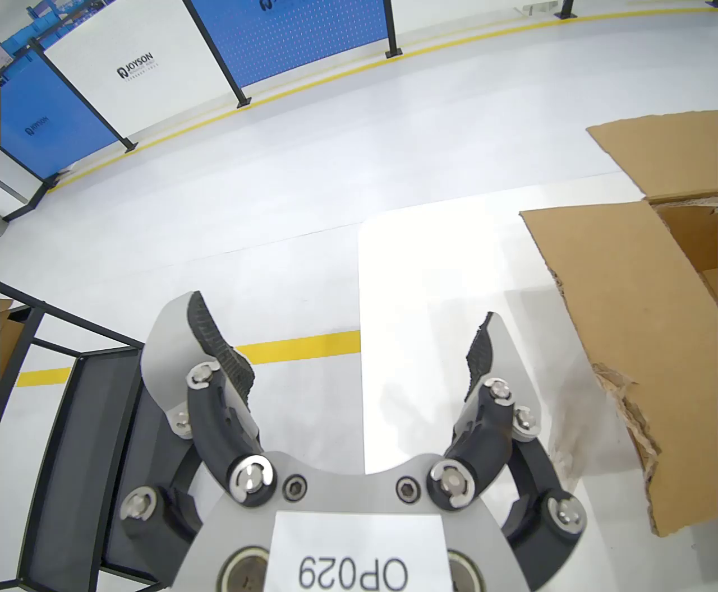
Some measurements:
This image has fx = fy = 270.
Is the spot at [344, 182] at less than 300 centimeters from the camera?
Yes.
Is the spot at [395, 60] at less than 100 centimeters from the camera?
No.
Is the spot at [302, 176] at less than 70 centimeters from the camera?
No.
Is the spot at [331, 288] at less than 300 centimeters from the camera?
Yes.
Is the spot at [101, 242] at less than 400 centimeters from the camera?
Yes.
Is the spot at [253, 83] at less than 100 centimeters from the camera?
No.
